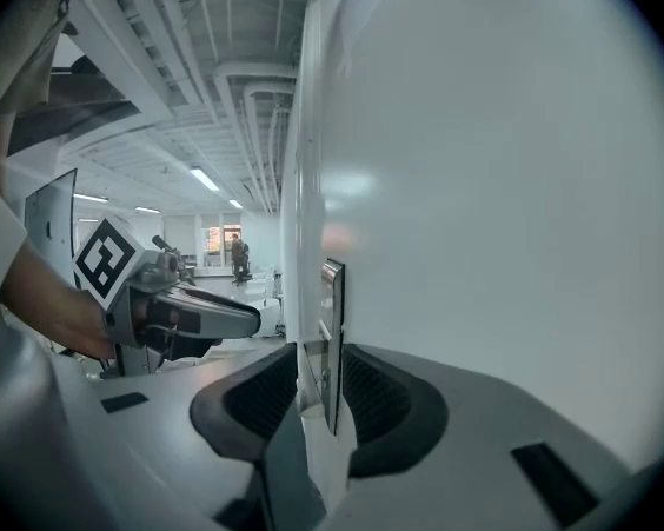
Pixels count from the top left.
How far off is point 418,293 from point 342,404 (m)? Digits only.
0.246
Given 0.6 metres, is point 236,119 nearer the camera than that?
Nope
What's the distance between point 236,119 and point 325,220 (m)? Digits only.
1.616
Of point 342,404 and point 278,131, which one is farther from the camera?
point 278,131
